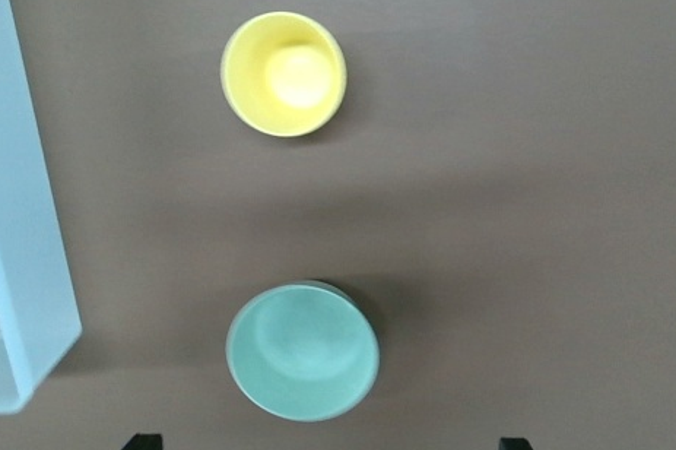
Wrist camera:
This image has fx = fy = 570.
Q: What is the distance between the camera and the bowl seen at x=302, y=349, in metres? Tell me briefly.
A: The camera is separated from the bowl seen at x=302, y=349 by 0.478 m.
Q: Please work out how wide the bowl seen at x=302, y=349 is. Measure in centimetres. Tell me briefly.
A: In reality, the bowl seen at x=302, y=349 is 11.5 cm wide.
